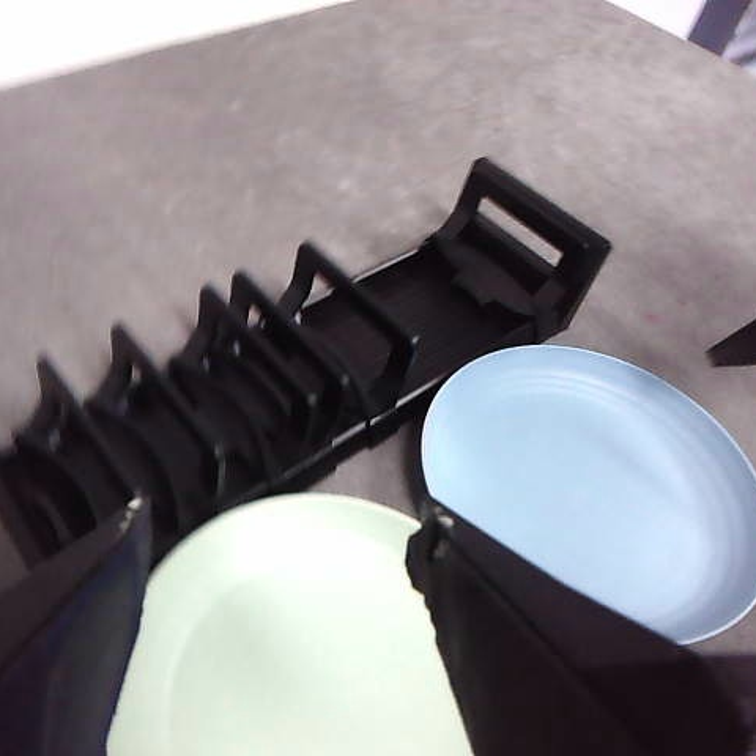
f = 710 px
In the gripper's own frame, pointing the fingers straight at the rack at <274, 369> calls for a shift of 0.3 in left and 2.7 in down.
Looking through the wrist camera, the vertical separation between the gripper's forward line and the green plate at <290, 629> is 7.4 in down.
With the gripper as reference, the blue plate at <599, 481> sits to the right.
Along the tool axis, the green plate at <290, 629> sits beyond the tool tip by 8.1 in.
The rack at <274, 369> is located 11.5 in from the end effector's fingertips.
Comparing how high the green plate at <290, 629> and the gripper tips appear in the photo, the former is lower.
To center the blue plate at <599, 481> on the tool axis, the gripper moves 7.8 in right and 5.9 in down.
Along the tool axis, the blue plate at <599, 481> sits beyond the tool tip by 11.8 in.
